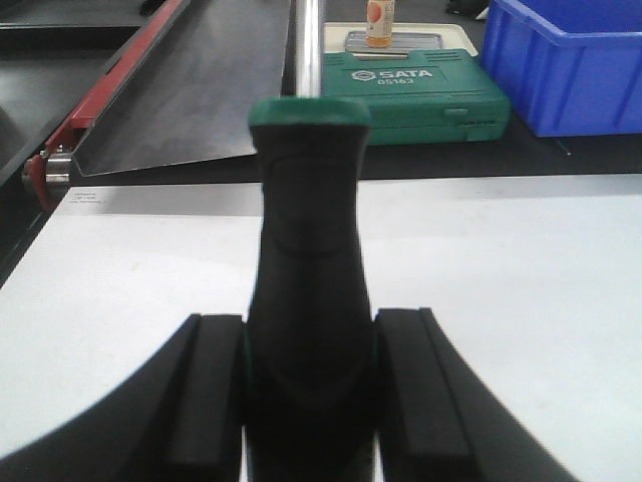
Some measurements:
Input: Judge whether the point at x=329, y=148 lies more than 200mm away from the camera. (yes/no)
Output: no
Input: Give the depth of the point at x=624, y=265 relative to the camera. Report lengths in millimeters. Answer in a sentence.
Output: The camera is 639mm from the point at x=624, y=265.
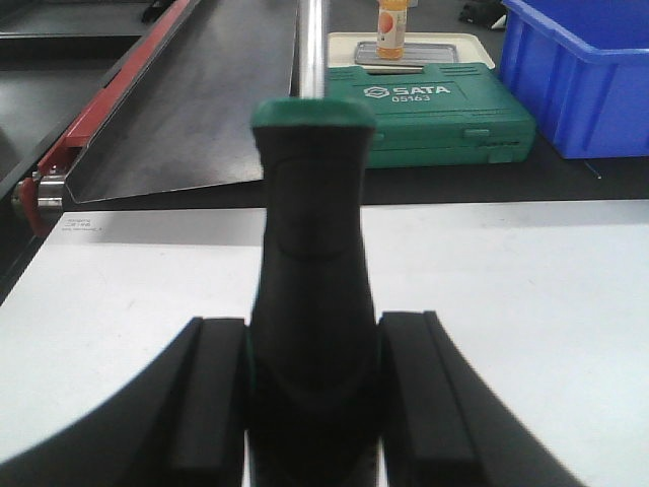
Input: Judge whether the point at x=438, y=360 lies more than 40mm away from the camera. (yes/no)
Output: yes
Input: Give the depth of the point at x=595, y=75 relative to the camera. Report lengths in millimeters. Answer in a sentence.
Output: The camera is 697mm from the point at x=595, y=75.
